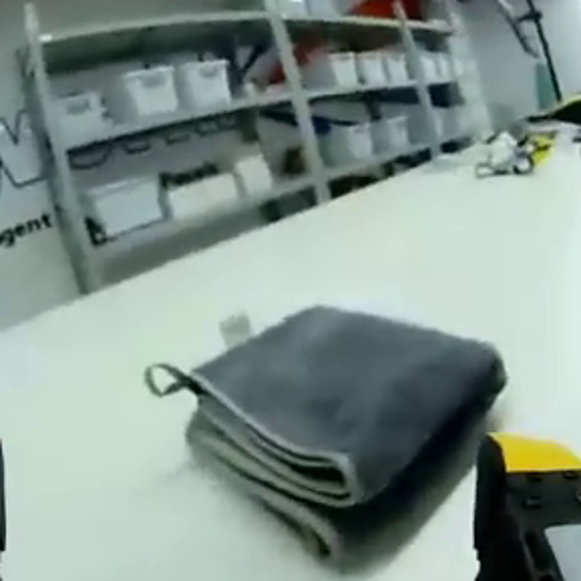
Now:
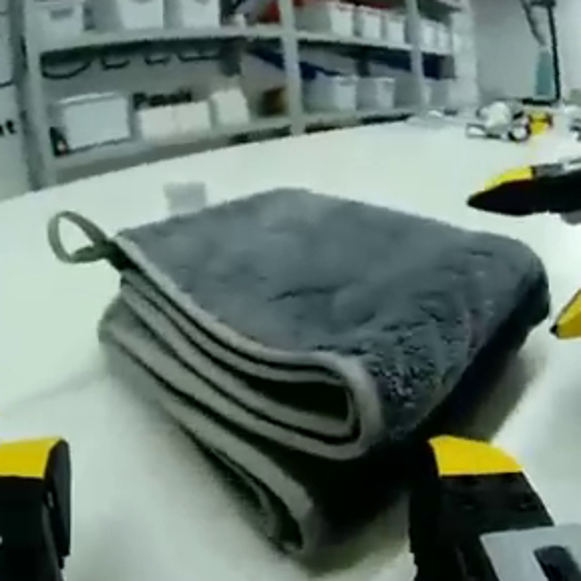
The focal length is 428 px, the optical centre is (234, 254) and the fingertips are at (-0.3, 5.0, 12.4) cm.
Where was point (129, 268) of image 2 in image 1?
[203, 394]
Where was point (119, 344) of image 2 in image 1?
[203, 445]
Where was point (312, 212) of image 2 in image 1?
[331, 331]
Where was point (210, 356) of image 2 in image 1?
[266, 451]
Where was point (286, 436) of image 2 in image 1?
[314, 497]
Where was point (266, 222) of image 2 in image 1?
[297, 344]
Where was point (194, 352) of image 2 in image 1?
[256, 449]
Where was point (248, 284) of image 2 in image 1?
[286, 397]
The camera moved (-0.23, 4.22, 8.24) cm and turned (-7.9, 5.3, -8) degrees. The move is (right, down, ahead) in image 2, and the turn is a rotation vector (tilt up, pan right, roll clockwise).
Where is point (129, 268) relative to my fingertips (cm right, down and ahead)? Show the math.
Match in image 1: (203, 394)
Lens distortion: too large to triangulate
Estimated depth: about 19.6 cm
Right of the camera = (x - centre x) * depth / focal length = (129 - 234) * 19.6 / 428 = -4.8 cm
Down from the camera = (y - centre y) * depth / focal length = (268 - 254) * 19.6 / 428 = 0.6 cm
Offset = (right, down, depth) - fingertips = (-4.8, 0.6, 19.6) - (-0.3, 5.0, 12.4) = (-4.5, -4.4, 7.2) cm
Is that point where the fingertips would close? no
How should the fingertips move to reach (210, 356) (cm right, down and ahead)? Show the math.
Match in image 1: (266, 451)
Lens distortion: too large to triangulate
Estimated depth: about 13.8 cm
Right of the camera = (x - centre x) * depth / focal length = (210 - 234) * 13.8 / 428 = -0.8 cm
Down from the camera = (y - centre y) * depth / focal length = (356 - 254) * 13.8 / 428 = 3.3 cm
Offset = (right, down, depth) - fingertips = (-0.8, 3.3, 13.8) - (-0.3, 5.0, 12.4) = (-0.5, -1.7, 1.4) cm
Is that point where the fingertips would close? maybe
